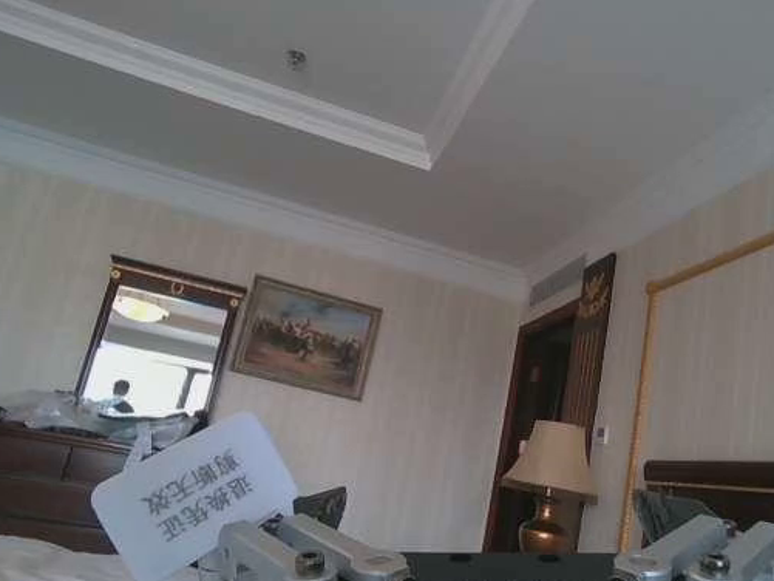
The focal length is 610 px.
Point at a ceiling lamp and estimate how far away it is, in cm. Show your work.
Position in the image: (136, 309)
Opposite edges: (113, 303), (165, 316)
Size in pixels = √((165 − 113)² + (316 − 303)²) = 54 px
Physical size ≈ 28.9 cm
Distance = focal length × physical size / size in pixels = 610 × 28.9 / 54 = 326.5 cm
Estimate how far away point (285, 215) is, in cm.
385.5
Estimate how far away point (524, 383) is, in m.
4.068
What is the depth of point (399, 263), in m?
4.051
